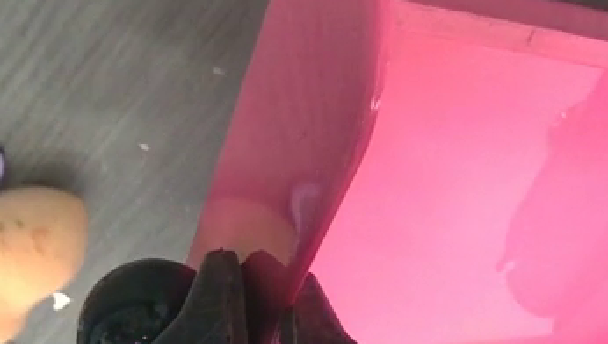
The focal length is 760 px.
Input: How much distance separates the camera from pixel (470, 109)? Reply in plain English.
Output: About 15.7 centimetres.
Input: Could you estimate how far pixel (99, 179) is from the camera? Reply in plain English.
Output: I'd say 23.7 centimetres.
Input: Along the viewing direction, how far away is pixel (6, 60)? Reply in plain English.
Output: Approximately 19.2 centimetres.
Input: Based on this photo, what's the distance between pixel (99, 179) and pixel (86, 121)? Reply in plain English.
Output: They're about 2.6 centimetres apart.
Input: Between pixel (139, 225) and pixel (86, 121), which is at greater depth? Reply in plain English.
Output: It would be pixel (139, 225).
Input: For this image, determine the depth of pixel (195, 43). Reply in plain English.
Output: It's about 20.8 centimetres away.
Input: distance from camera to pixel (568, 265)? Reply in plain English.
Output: It's roughly 20.9 centimetres from the lens.
